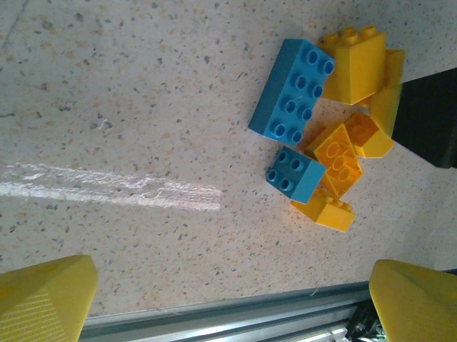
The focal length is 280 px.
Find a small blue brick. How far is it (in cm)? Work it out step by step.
Pixel: (294, 173)
Edge pixels: (274, 164), (316, 188)
Size in pixels = √((316 - 274)² + (188 - 164)²) = 48 px
Physical size ≈ 3.6 cm
Depth = focal length × physical size / size in pixels = 280 × 3.6 / 48 = 21.0 cm
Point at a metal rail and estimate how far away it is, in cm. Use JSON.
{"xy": [214, 317], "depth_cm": 26.7}
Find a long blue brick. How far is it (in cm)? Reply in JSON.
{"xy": [293, 89], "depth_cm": 17.7}
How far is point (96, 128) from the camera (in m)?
0.15
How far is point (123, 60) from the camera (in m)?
0.14
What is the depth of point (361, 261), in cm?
35.5
